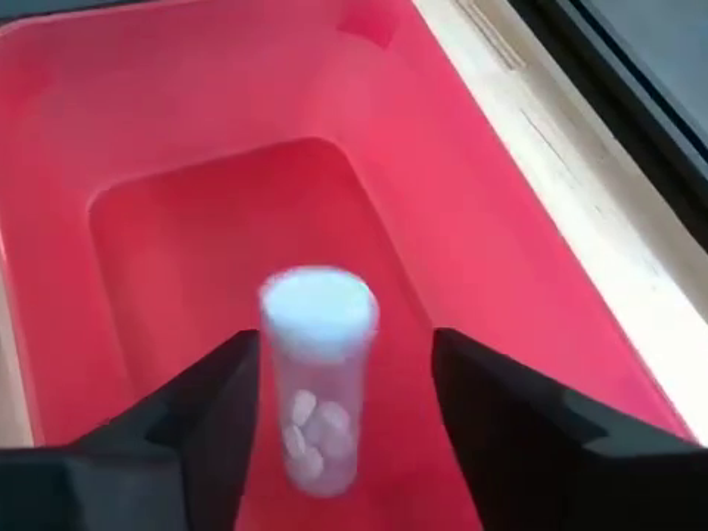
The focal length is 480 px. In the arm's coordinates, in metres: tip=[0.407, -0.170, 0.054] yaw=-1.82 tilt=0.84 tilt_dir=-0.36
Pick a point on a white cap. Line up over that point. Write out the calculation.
White cap: pixel (319, 301)
Where the gripper would land: (353, 349)
Offset right in the picture ~ -0.008 m
Offset up in the picture ~ 0.011 m
Picture right, in the arm's axes = (cos(yaw), sin(yaw)) = (cos(-1.82), sin(-1.82)) = (-0.247, -0.969)
Picture up, in the arm's axes = (-sin(yaw), cos(yaw)) = (0.969, -0.247)
Move = offset right * picture right + offset up * picture up = -0.008 * (-0.247, -0.969) + 0.011 * (0.969, -0.247) = (0.013, 0.005) m
Goal = tip + move = (0.407, -0.170) + (0.013, 0.005) = (0.420, -0.165) m
Length of the move = sqrt(0.013**2 + 0.005**2) = 0.014 m
Lined up before the move (within 0.02 m)? 0.014 < 0.02, so yes
